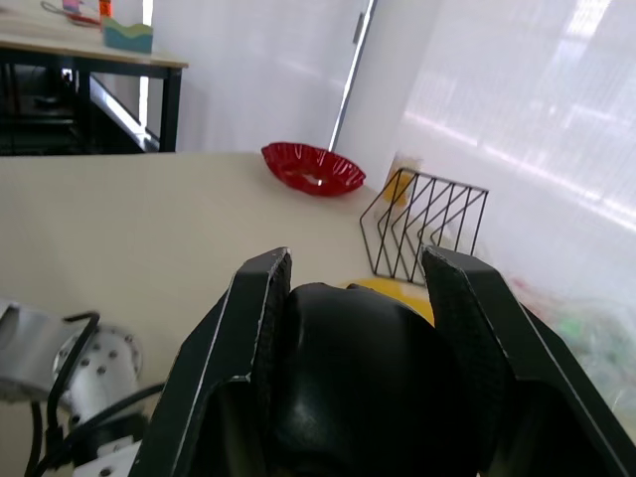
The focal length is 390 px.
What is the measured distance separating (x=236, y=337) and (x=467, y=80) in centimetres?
90.4

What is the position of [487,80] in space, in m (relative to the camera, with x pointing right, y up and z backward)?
(0.349, 0.324, -0.798)

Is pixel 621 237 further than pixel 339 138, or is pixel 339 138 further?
pixel 339 138

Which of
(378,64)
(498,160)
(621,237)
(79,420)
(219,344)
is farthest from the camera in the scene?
(378,64)

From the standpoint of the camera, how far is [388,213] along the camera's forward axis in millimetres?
785

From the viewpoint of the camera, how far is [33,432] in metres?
0.305

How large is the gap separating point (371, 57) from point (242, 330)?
3.497ft

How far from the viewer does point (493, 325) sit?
64 millimetres

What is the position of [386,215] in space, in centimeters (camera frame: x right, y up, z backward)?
(13.8, 4.6, -79.6)

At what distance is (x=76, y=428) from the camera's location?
24.3 cm

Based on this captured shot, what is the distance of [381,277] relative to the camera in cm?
61.1

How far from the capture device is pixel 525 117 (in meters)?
0.752

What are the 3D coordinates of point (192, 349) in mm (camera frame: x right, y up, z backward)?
(-20, -18, -63)

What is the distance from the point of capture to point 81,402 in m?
0.253

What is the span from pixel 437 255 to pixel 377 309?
19 millimetres

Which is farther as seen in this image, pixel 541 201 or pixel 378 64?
pixel 378 64

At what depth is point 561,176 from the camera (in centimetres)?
71.5

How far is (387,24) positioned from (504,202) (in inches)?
20.75

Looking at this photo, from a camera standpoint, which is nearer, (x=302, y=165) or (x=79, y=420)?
(x=79, y=420)

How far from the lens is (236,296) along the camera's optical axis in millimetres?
72

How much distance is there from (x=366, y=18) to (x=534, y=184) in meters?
0.599

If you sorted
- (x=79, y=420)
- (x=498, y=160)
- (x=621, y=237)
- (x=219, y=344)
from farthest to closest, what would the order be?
(x=498, y=160) → (x=621, y=237) → (x=79, y=420) → (x=219, y=344)
